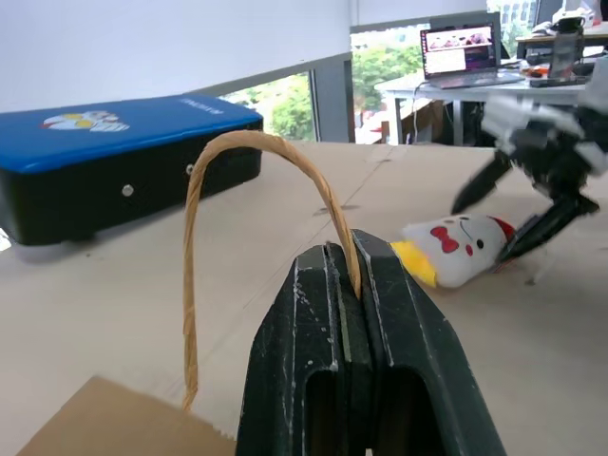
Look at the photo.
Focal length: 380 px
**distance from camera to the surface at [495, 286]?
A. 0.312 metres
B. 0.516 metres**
A

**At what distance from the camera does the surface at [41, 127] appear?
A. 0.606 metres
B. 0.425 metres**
B

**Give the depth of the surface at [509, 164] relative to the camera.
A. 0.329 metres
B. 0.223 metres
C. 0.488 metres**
A

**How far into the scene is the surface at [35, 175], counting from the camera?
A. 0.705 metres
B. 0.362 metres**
B

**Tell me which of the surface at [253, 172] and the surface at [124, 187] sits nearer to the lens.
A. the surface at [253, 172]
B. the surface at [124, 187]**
B

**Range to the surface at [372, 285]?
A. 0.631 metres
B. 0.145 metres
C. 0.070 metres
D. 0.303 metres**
C

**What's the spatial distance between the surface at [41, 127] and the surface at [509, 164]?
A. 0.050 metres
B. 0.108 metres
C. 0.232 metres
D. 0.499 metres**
D

